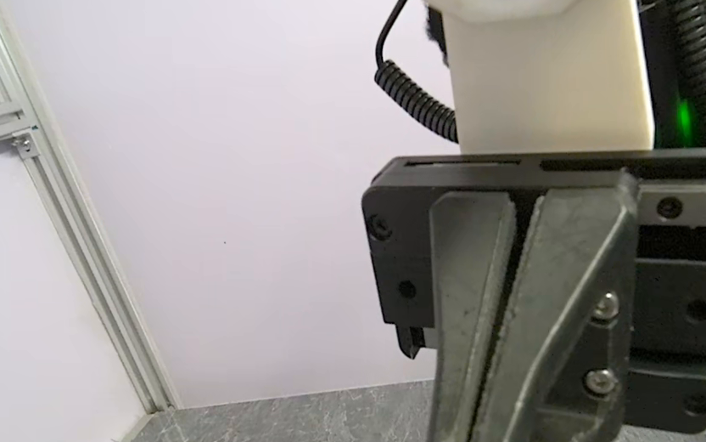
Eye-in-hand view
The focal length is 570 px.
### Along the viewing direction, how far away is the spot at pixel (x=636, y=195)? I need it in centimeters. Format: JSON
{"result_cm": 13.6}

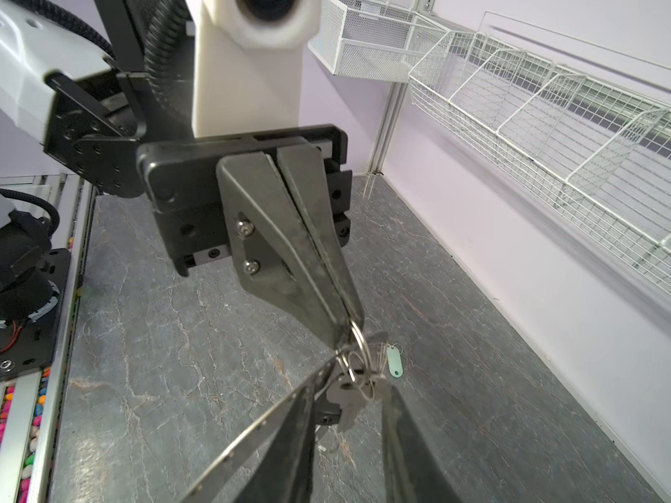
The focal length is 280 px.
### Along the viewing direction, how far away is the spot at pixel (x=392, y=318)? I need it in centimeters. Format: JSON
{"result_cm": 52.3}

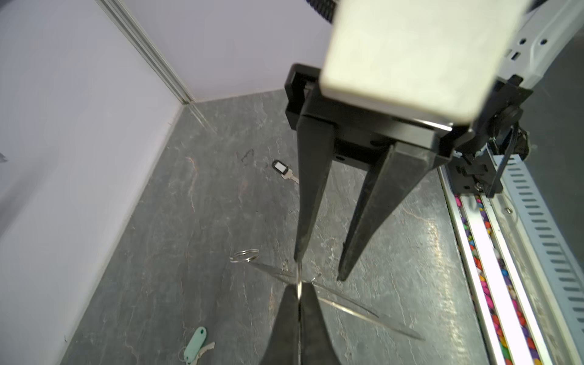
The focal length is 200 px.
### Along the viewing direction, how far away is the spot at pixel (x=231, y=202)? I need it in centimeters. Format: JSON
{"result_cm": 47.3}

